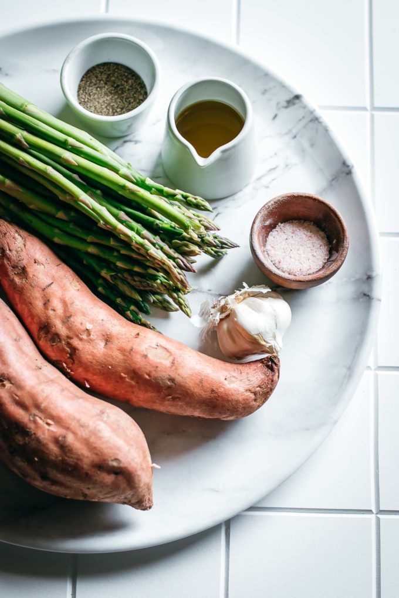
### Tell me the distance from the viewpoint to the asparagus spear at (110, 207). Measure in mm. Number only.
606

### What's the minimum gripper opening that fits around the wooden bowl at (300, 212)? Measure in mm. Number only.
68

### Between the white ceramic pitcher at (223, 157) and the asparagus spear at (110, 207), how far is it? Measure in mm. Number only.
86

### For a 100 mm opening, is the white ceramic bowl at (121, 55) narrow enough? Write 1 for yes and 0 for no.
1

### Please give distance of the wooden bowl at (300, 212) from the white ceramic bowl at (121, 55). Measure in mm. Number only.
173

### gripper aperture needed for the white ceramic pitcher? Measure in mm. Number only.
64

